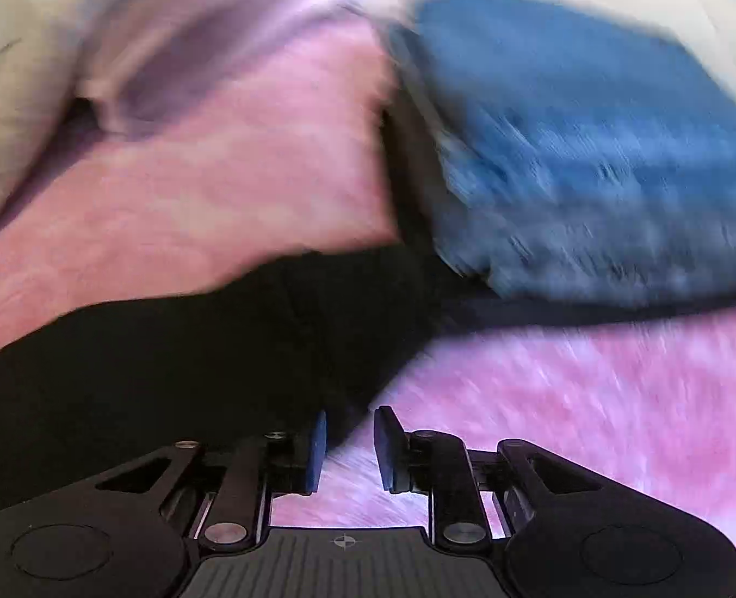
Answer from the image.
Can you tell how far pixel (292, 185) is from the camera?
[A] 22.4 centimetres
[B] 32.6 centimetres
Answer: B
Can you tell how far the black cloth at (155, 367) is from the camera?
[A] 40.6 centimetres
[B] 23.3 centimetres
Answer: B
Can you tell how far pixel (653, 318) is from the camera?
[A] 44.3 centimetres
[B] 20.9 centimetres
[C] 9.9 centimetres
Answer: B
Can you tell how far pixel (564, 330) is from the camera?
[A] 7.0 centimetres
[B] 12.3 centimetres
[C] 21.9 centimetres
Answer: C
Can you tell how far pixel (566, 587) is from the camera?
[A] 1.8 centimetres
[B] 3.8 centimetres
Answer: B
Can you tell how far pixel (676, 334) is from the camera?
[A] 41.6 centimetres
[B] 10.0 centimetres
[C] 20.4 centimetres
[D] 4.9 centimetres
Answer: C
